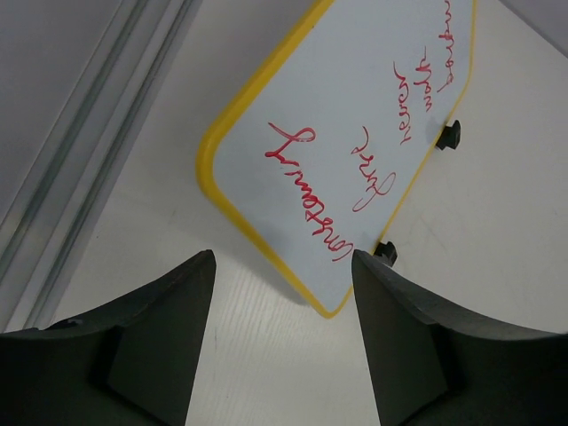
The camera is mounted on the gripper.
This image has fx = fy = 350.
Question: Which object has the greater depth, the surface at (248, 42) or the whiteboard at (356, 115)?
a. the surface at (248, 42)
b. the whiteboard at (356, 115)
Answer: a.

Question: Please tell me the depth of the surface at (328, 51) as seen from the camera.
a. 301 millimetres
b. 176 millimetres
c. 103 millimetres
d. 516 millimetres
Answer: b.

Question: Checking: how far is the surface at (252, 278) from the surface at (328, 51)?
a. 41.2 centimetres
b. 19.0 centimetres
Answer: b.

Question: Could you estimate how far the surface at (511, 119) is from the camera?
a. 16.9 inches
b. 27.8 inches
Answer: a.

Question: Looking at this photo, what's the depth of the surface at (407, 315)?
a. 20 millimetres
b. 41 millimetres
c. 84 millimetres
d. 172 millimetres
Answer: c.

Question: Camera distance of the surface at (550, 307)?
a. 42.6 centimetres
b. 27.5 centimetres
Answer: a.

